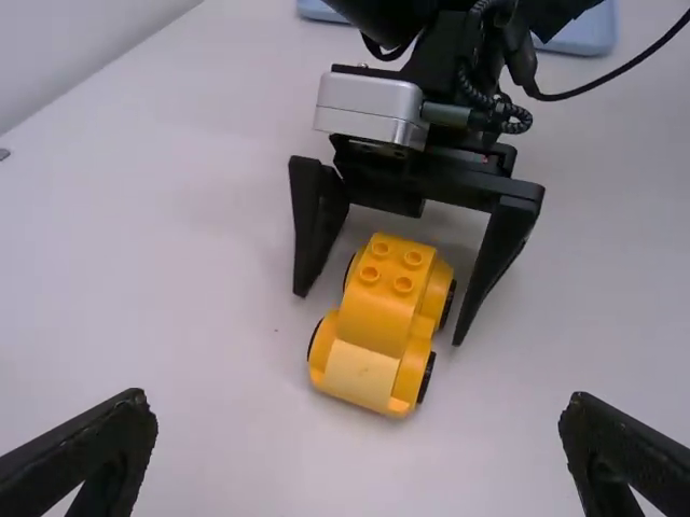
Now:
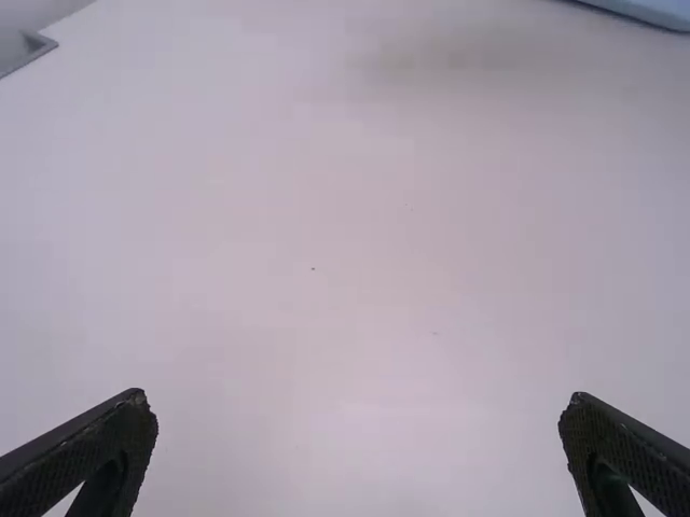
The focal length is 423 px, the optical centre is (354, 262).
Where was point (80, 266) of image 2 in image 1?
[42, 368]
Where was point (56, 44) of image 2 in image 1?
[8, 153]
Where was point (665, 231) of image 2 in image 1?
[605, 238]
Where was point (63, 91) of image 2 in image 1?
[16, 197]
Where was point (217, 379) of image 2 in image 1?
[190, 460]
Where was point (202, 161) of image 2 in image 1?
[157, 243]
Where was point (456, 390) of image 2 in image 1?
[430, 430]
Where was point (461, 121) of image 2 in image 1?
hidden
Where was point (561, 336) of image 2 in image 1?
[524, 357]
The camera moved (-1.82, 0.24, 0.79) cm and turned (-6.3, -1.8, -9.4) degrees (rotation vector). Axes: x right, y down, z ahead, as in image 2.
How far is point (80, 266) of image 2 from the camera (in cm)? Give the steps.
Same point in image 1: (42, 368)
Lens distortion: small
Corrected for the turn = (42, 368) rotated by (6.3, 1.8, 9.4) degrees = (57, 269)
Disparity in x = 57 − 80 = -23 px
Pixels from centre = 57 − 354 = -297 px
Depth = (focal length × move right − pixels from centre × move ahead) / disparity = (423 × (-1.82) − (-297) × 0.79) / (-23) = (-769.86 − (-234.63)) / (-23) = -535.23 / (-23) = 23.3 cm
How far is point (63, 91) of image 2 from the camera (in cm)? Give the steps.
Same point in image 1: (16, 197)
Lens distortion: small
Corrected for the turn = (16, 197) rotated by (6.3, 1.8, 9.4) degrees = (46, 96)
Disparity in x = 46 − 63 = -17 px
Pixels from centre = 46 − 354 = -308 px
Depth = (focal length × move right − pixels from centre × move ahead) / disparity = (423 × (-1.82) − (-308) × 0.79) / (-17) = (-769.86 − (-243.32)) / (-17) = -526.54 / (-17) = 31.0 cm
